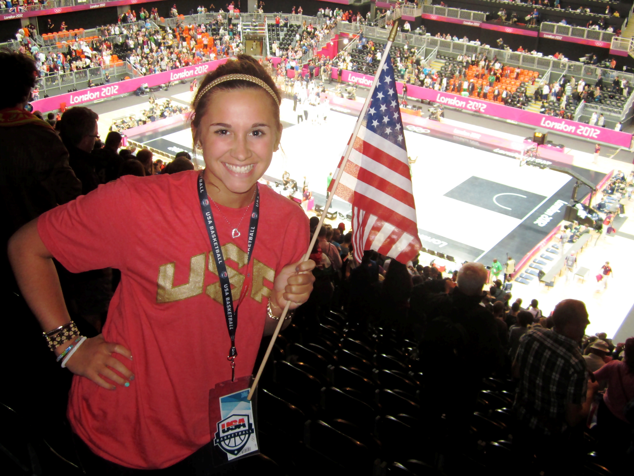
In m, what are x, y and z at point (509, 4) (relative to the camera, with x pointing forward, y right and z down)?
(31.56, 11.63, -14.13)

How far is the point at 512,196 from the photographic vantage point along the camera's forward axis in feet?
65.8

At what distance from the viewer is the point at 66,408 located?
8.06 feet

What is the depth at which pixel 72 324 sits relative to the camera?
5.76 feet

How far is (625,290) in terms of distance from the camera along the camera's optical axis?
15.0 meters

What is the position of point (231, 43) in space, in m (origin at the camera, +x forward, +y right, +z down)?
(33.84, -5.57, -12.62)

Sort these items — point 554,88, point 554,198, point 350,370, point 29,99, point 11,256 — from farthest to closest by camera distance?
point 554,88 → point 554,198 → point 350,370 → point 29,99 → point 11,256

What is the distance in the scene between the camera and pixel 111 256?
1.71 metres

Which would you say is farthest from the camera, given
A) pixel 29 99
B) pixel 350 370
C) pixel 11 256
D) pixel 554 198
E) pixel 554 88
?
pixel 554 88

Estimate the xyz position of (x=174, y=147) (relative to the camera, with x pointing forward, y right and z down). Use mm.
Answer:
(21995, -6009, -3791)

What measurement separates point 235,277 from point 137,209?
40cm

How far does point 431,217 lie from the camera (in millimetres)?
18253

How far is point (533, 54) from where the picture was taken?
28.9 metres

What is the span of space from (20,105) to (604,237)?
61.7 feet

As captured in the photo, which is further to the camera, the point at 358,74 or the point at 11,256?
the point at 358,74

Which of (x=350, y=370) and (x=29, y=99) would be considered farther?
(x=350, y=370)

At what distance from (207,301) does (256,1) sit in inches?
1601

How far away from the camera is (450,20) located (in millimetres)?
33132

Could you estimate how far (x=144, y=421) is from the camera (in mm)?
1704

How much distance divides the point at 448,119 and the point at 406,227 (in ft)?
78.8

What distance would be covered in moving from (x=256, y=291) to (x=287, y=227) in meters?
0.27

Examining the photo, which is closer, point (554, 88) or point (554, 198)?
point (554, 198)

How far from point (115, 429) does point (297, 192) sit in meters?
17.0
